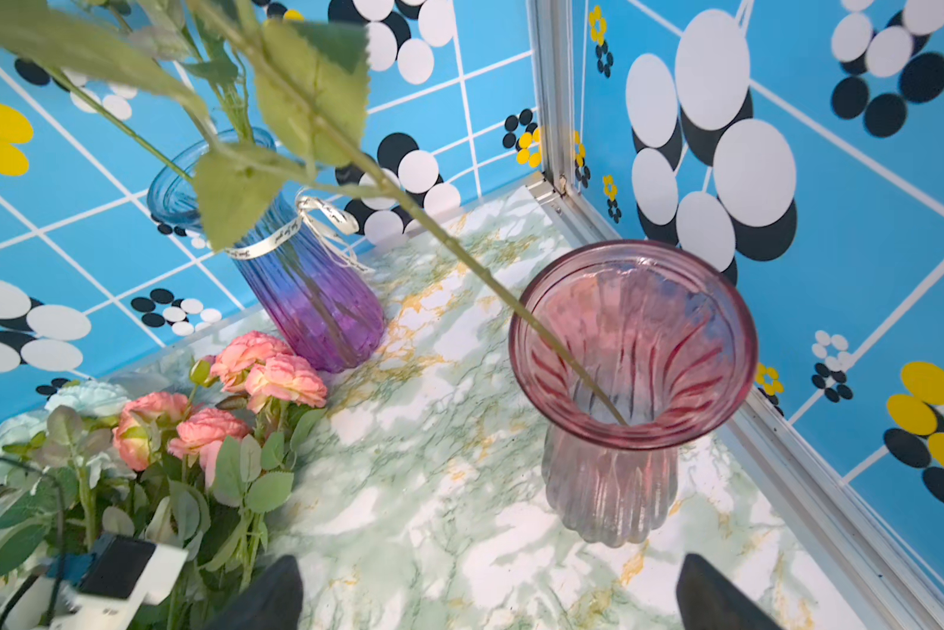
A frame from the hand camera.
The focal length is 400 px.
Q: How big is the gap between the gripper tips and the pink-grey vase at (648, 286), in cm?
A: 14.6
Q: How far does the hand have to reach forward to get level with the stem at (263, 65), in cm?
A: 5.4
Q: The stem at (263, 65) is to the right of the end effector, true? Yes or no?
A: no
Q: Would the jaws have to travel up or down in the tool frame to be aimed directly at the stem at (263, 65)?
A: up
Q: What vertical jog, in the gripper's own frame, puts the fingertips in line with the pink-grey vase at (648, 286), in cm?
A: up 2.8
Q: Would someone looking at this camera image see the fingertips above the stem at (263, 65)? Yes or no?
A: no
